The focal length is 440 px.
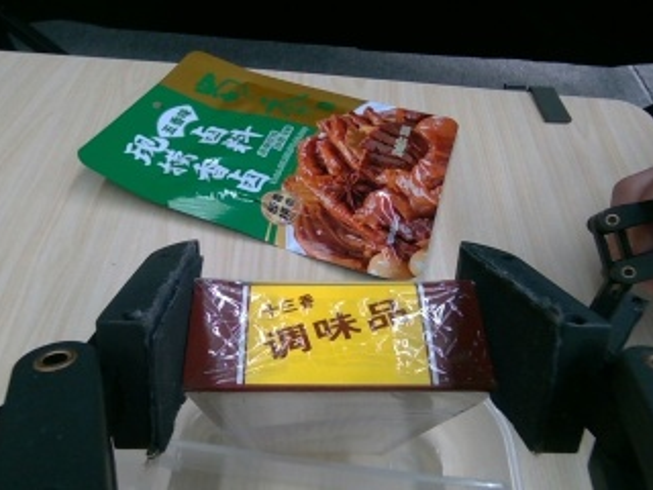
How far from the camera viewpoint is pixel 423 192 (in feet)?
0.975

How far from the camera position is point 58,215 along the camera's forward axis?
0.266 metres

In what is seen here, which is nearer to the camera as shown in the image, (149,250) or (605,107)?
(149,250)

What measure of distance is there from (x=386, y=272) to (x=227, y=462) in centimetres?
12.9

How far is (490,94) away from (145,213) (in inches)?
11.71

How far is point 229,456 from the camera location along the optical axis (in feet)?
0.640

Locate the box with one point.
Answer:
(333, 335)

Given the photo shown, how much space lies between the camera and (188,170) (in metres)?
0.283

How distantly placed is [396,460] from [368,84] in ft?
0.959

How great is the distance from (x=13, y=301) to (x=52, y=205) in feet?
0.230

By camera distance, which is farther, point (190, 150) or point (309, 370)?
point (190, 150)

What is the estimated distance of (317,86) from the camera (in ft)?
1.218

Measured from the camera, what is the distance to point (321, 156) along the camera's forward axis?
30.1 centimetres

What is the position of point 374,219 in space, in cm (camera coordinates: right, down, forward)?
(2.9, -1.6, 27.4)

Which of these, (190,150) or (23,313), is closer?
(23,313)

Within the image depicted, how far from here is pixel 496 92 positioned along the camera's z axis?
15.26 inches

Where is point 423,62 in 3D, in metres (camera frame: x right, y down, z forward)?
(0.341, -0.650, 1.601)

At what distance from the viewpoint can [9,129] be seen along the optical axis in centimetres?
30.5
